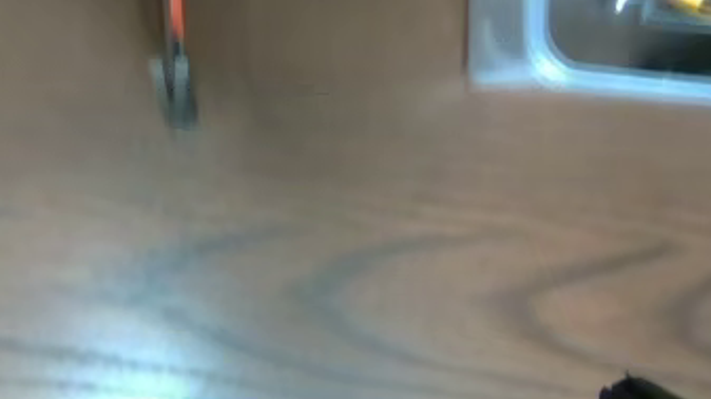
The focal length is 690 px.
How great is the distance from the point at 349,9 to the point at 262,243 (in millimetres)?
132

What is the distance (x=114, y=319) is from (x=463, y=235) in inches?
7.41

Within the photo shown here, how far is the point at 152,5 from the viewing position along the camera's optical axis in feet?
1.11

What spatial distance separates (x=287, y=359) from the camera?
36.0cm

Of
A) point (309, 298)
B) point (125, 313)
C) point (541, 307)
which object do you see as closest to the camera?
point (125, 313)

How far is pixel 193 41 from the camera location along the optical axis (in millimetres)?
344

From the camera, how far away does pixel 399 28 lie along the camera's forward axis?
370mm

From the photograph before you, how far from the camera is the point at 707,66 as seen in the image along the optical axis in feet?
1.35

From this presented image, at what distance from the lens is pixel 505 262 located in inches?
15.19

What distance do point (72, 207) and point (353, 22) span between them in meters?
0.17

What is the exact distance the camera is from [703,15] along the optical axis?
40.3 centimetres

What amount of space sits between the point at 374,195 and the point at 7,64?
20.1 centimetres

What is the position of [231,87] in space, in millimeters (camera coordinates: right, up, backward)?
(-65, 58, -349)

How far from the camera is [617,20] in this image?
0.40m

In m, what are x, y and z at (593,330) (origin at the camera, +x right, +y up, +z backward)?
(0.128, -0.071, -0.398)

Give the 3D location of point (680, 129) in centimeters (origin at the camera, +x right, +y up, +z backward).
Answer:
(17.9, 4.0, -40.8)

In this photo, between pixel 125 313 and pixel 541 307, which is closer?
pixel 125 313

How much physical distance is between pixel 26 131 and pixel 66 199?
4.0 centimetres

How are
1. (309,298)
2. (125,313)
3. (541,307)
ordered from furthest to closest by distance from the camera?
(541,307) → (309,298) → (125,313)

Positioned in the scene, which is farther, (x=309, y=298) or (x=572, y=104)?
(x=572, y=104)

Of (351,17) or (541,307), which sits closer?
(351,17)

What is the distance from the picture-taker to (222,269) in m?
0.35

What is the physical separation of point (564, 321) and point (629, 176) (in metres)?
0.09
